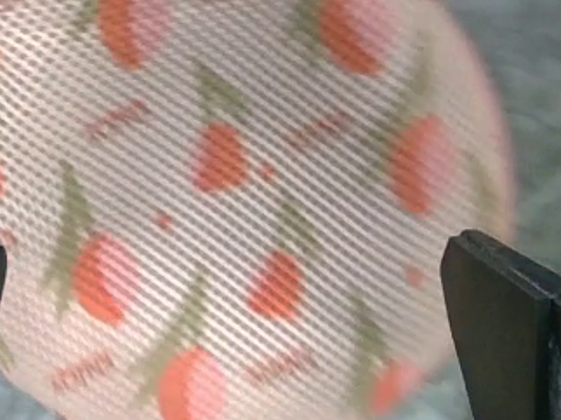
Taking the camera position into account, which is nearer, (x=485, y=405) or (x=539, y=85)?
(x=485, y=405)

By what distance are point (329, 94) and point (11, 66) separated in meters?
0.093

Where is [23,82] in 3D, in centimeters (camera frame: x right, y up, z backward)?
(-7.4, 3.7, -21.1)

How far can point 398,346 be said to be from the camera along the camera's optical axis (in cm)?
23.9

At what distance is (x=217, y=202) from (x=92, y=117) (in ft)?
0.154

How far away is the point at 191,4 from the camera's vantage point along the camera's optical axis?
214 mm

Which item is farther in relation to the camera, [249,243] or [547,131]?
[547,131]

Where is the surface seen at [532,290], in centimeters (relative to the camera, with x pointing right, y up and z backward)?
(3.5, -1.1, -10.7)

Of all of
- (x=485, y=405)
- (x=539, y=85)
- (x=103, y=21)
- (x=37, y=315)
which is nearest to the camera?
(x=485, y=405)

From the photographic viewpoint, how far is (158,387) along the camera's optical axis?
9.53 inches

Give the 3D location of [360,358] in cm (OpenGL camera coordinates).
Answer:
(2.5, -4.6, -23.9)

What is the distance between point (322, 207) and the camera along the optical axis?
9.19 inches

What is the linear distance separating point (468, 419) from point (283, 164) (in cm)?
14.2

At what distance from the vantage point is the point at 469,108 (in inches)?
9.18

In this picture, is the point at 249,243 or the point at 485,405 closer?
the point at 485,405

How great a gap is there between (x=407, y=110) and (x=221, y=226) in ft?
0.223

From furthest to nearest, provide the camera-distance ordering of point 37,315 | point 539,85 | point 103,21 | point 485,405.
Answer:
point 539,85 → point 37,315 → point 103,21 → point 485,405

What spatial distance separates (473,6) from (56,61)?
0.516 feet

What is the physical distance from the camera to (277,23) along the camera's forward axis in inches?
8.54

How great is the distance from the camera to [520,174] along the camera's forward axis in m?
0.295

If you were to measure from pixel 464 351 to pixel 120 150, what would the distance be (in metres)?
0.128

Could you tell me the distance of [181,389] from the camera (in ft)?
0.798

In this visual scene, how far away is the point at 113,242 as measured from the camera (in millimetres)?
236
